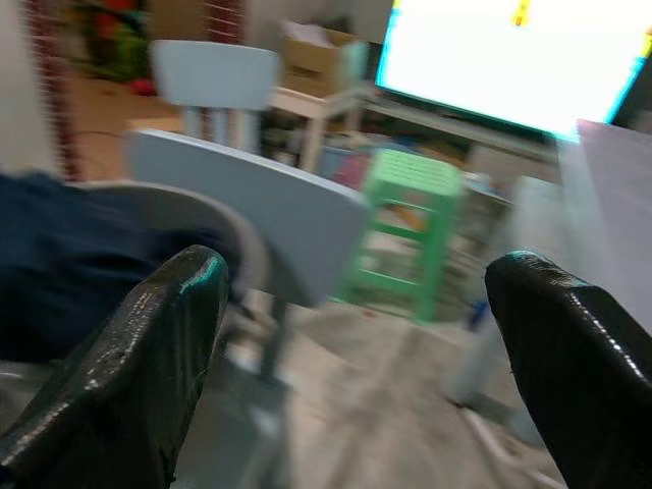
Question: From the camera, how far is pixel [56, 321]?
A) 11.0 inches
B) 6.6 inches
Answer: A) 11.0 inches

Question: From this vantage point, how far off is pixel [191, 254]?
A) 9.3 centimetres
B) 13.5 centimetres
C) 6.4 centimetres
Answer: A) 9.3 centimetres

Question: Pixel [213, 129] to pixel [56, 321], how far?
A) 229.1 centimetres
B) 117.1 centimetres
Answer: B) 117.1 centimetres

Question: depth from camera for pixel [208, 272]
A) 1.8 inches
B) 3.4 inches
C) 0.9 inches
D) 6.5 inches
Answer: B) 3.4 inches

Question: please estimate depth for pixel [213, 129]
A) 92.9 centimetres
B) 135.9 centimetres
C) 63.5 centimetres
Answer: B) 135.9 centimetres

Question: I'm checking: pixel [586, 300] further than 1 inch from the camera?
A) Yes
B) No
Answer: A) Yes

